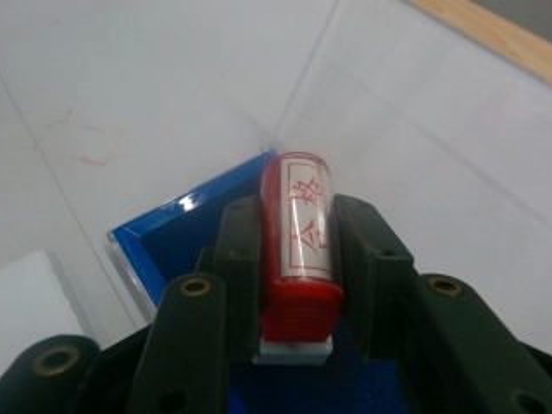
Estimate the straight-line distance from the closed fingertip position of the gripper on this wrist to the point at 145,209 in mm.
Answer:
96

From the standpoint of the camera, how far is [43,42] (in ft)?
0.811

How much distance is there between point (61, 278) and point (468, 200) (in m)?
0.199

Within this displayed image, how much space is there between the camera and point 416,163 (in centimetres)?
21.1

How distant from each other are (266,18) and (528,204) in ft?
0.712

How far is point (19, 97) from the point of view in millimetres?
216

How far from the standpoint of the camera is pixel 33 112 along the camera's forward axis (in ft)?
0.687

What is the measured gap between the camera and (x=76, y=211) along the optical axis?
176mm

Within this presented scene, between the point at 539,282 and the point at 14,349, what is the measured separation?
0.731ft

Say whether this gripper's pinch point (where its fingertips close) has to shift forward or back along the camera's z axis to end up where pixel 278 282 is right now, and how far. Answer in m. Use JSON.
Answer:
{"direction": "back", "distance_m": 0.030}

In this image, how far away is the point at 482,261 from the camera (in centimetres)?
17.8

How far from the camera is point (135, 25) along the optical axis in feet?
0.875

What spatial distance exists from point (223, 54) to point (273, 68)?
0.036 meters

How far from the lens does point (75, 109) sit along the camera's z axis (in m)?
0.214

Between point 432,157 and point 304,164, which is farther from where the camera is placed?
point 432,157

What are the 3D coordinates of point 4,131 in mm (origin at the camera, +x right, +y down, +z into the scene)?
(-150, -41, 200)

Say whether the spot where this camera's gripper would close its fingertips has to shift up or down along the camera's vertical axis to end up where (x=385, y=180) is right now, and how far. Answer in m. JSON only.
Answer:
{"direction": "up", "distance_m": 0.021}

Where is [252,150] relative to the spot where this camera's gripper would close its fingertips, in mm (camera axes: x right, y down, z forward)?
(-18, -37, 94)

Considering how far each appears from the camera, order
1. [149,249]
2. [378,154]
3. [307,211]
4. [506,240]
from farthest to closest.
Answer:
[378,154] > [506,240] > [149,249] > [307,211]

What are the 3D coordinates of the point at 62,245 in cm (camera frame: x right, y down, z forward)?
(-9.6, 1.8, 16.5)

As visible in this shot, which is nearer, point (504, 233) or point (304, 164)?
point (304, 164)

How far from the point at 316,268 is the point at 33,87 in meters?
0.226

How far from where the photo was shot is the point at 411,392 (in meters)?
0.069

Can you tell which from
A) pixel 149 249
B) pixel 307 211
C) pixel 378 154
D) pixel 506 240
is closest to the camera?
pixel 307 211

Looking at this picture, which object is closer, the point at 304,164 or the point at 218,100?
the point at 304,164

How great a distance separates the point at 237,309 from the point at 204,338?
0.020 metres

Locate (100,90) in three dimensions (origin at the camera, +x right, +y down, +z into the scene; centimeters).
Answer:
(-10.7, -7.1, 22.4)
